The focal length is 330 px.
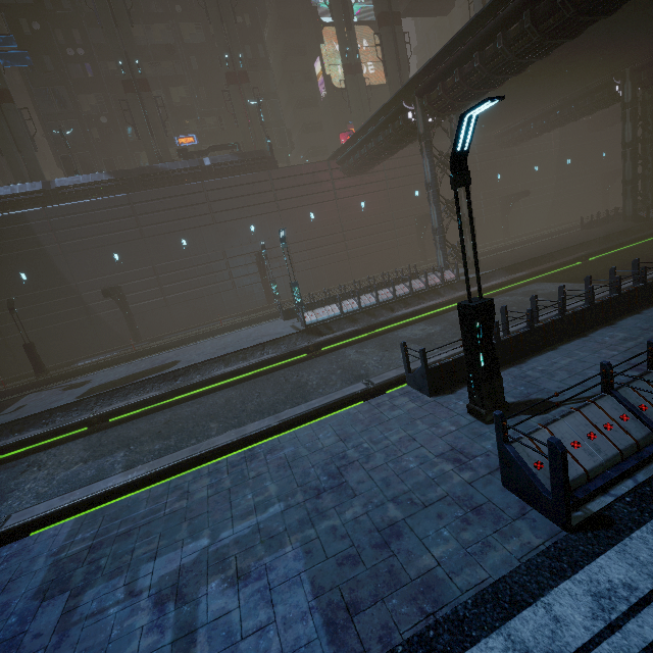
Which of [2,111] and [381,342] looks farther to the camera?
[2,111]

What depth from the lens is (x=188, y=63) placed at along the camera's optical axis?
36250 mm

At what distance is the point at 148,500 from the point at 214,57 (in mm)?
46417

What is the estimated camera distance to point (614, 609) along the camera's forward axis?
3324mm

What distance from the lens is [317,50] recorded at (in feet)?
130

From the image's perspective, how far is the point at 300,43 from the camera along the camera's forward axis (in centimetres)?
4184

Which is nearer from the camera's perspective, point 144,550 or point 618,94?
point 144,550

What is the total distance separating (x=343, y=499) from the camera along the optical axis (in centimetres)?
559

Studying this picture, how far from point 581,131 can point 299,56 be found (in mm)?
37331

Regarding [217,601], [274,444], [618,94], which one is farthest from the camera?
[618,94]

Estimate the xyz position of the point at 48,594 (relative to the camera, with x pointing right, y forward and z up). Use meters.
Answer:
(-4.35, 5.11, -4.19)

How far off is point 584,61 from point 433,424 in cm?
2956

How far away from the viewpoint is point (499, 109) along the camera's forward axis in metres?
28.8

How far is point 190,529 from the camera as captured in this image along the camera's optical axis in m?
5.75

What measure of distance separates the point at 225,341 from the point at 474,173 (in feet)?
114

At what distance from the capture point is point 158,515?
20.6 feet

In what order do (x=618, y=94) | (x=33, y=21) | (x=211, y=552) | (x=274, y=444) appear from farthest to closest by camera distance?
(x=33, y=21) > (x=618, y=94) > (x=274, y=444) > (x=211, y=552)

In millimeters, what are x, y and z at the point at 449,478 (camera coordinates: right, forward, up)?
(2070, 5496, -2551)

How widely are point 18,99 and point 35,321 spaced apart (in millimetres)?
37354

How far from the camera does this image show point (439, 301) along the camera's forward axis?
61.7 ft

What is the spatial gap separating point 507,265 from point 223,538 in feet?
77.1

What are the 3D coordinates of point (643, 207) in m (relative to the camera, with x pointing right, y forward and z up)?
(27.62, 28.47, 10.36)

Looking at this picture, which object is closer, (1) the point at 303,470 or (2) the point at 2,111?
(1) the point at 303,470
